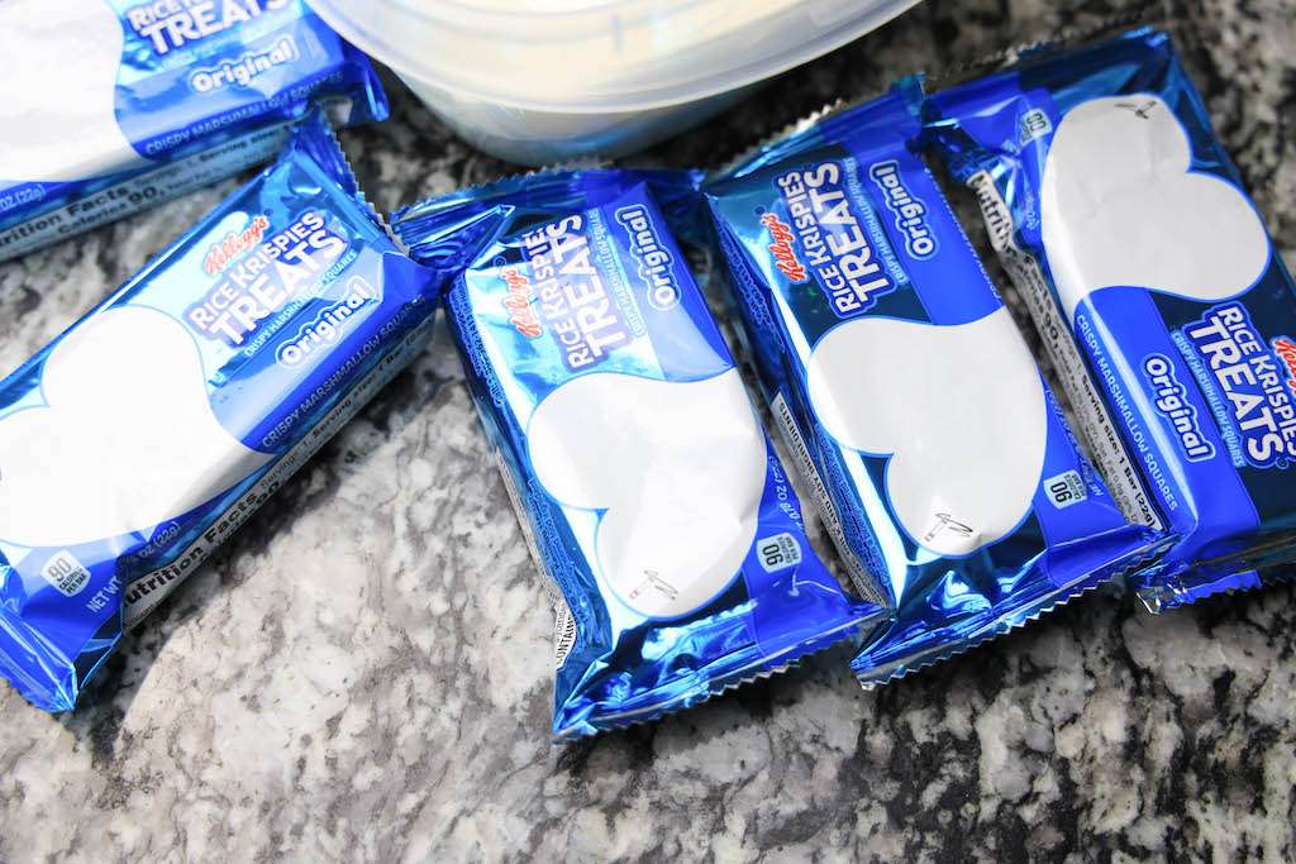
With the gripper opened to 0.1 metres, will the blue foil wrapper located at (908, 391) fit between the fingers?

Yes.

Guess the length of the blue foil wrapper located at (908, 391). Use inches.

4 inches.

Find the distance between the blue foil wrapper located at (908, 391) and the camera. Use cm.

36 centimetres.

